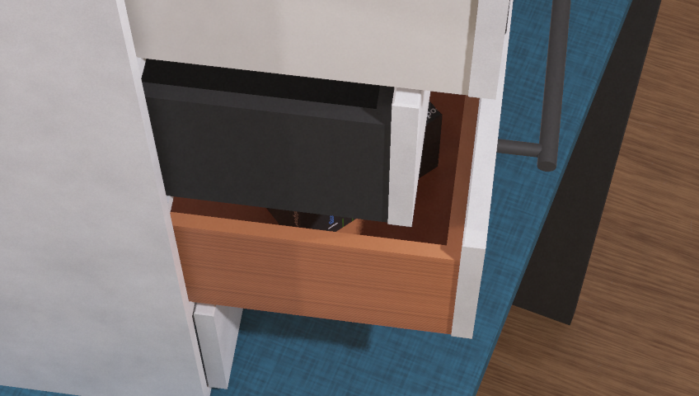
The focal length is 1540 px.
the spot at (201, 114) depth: 71 centimeters.
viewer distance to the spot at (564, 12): 92 centimeters.
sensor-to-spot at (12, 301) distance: 89 centimeters.
